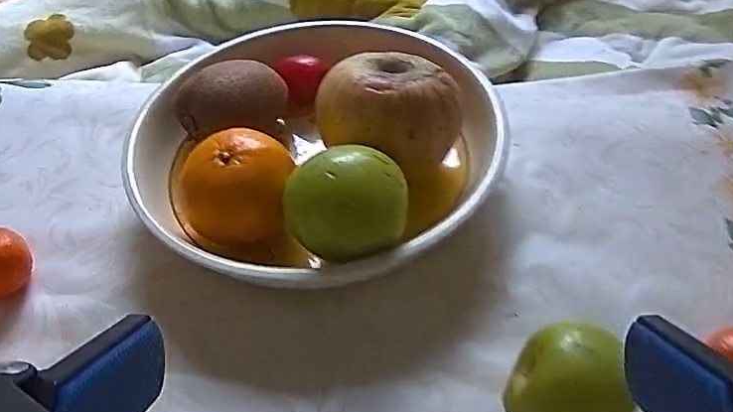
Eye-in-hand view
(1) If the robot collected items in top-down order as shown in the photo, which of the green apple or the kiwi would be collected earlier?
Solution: the kiwi
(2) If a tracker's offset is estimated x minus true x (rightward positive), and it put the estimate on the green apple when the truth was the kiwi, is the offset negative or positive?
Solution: positive
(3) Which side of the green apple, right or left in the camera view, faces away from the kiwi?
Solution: right
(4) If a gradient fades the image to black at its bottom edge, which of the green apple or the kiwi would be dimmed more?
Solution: the green apple
